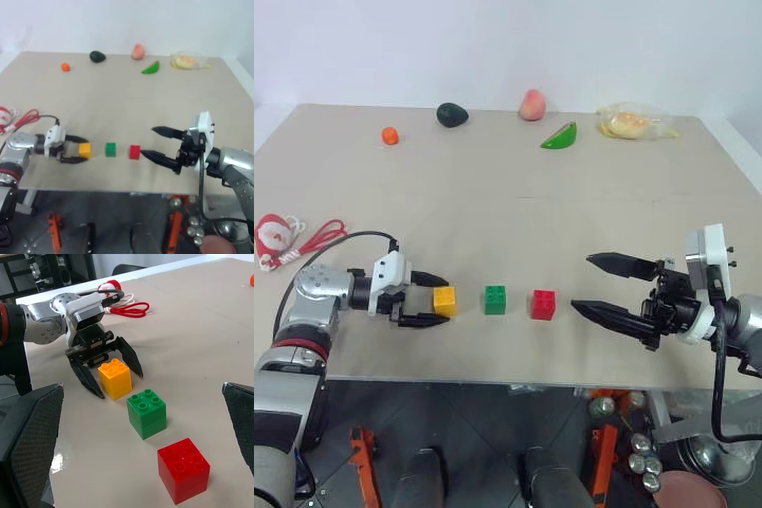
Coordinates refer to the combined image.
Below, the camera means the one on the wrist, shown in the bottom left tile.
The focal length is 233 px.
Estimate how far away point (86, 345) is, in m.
0.332
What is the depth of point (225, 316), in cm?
46.6
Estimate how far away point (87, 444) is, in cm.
25.1
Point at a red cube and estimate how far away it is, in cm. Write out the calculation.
Location: (183, 468)
Edge pixels: (171, 444), (196, 494)
Apparent size = √((196 - 171)² + (494 - 444)²) = 56 px
Actual size ≈ 4.6 cm
Distance = focal length × actual size / apparent size = 233 × 4.6 / 56 = 19.1 cm
